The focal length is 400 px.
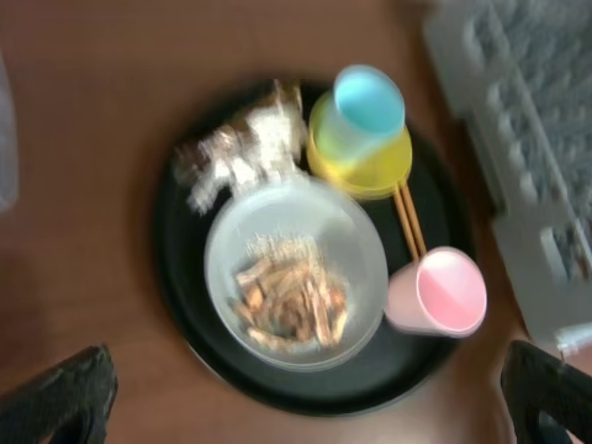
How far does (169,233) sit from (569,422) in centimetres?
34.4

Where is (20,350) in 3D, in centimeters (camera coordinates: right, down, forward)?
(-20.9, 9.8, 31.0)

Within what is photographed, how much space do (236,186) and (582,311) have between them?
1.314 ft

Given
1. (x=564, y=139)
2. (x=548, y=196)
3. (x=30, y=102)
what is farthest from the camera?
(x=564, y=139)

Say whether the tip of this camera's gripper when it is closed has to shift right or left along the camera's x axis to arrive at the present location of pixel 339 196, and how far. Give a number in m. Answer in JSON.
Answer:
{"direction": "right", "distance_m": 0.043}

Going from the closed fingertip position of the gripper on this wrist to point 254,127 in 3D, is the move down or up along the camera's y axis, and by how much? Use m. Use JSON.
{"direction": "up", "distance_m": 0.128}

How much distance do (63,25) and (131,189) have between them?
0.19 meters

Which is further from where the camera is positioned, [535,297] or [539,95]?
[539,95]

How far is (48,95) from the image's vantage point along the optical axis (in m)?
0.38

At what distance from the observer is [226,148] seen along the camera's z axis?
0.39 meters

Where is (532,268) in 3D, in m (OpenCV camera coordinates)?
(0.289, 0.057, 0.476)

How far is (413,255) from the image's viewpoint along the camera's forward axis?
45.3cm

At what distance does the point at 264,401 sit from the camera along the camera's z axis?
343 millimetres

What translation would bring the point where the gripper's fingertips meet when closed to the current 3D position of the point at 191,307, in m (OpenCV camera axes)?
(-0.095, 0.042, 0.262)

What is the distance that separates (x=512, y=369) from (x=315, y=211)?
337mm

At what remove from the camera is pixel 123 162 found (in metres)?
0.38

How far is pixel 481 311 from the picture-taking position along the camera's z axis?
366 mm

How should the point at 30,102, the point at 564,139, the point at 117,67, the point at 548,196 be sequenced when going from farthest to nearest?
the point at 564,139, the point at 548,196, the point at 117,67, the point at 30,102

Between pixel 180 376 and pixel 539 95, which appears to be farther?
pixel 539 95

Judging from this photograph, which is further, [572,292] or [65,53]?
[572,292]

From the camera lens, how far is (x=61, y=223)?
0.34 meters

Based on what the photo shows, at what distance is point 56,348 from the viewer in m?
0.32

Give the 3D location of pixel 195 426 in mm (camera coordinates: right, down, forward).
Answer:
(-83, 169, 333)

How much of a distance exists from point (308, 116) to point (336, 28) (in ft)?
0.52

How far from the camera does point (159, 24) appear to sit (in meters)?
0.44

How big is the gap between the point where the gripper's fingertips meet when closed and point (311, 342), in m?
0.29

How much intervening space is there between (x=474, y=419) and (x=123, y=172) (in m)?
0.44
